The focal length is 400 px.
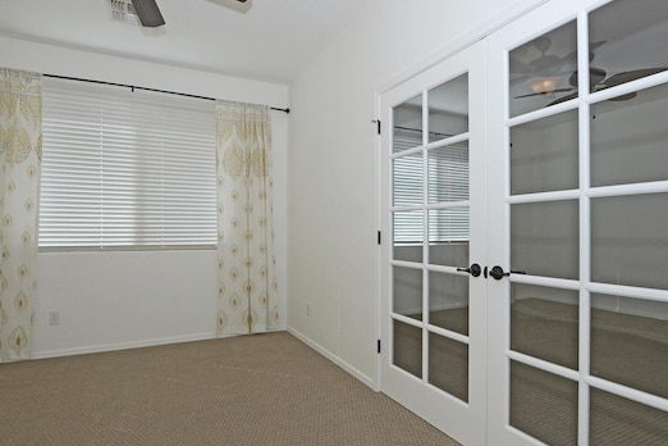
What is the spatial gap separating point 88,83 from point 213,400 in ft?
10.3

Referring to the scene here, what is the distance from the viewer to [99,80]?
3931 mm

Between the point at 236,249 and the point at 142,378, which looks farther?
the point at 236,249

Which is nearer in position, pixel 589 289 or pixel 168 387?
pixel 589 289

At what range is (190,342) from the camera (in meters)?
4.16

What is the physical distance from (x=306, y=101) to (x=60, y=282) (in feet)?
9.45

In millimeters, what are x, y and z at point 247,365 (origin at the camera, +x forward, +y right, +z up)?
(3433, -723, -1204)

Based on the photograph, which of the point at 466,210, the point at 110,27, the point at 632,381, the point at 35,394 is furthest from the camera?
the point at 110,27

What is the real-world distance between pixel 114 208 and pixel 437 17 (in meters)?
3.38

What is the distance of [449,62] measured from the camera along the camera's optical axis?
224 centimetres

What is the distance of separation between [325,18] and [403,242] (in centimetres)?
194

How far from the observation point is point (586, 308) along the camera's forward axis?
156 cm

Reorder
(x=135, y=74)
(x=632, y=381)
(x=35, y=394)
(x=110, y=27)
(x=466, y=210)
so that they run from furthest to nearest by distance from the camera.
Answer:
1. (x=135, y=74)
2. (x=110, y=27)
3. (x=35, y=394)
4. (x=466, y=210)
5. (x=632, y=381)

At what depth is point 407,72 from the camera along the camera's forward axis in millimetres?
2557

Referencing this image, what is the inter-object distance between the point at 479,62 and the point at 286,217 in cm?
307

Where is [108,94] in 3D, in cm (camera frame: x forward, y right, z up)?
(398, -218, 125)

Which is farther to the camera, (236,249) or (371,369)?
(236,249)

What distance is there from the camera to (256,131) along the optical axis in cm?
449

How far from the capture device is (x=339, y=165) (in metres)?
3.46

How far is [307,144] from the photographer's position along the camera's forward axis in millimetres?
4155

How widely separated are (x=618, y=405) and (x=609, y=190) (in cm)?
80

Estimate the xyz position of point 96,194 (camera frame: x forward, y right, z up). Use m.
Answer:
(3.94, -2.26, 0.28)

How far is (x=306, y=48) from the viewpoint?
3767mm
